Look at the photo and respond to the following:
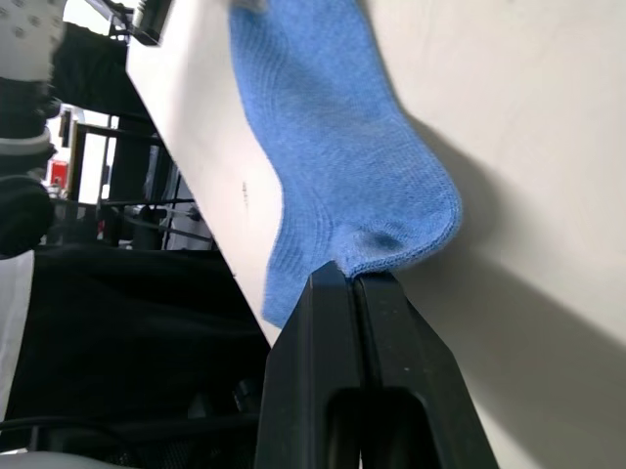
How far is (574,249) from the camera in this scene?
0.283 ft

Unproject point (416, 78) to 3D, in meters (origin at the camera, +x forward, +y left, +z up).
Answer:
(0.123, -0.033, 0.050)

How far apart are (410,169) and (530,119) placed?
0.032m

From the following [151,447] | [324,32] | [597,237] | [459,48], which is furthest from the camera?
[151,447]

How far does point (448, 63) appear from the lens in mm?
115

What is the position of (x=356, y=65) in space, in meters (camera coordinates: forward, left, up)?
(0.133, -0.015, 0.058)

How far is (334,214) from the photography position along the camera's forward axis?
12.5 cm

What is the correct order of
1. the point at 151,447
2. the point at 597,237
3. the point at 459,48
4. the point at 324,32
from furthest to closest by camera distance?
the point at 151,447 > the point at 324,32 > the point at 459,48 > the point at 597,237

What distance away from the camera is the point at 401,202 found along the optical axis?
103 mm

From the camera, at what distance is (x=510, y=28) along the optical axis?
101mm

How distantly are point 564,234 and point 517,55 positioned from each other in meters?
0.048

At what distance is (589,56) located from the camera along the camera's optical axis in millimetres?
86

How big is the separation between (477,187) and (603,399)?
0.182 feet

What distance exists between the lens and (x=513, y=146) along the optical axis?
0.097 m

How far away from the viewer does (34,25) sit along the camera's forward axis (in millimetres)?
253

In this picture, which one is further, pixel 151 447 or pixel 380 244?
pixel 151 447

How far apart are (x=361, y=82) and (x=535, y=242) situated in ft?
0.248

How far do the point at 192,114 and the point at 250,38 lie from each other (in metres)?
0.156

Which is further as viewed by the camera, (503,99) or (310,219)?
(310,219)

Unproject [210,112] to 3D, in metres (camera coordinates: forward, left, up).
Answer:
(0.286, 0.076, 0.089)

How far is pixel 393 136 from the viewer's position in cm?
11.2

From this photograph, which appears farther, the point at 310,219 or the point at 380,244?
the point at 310,219
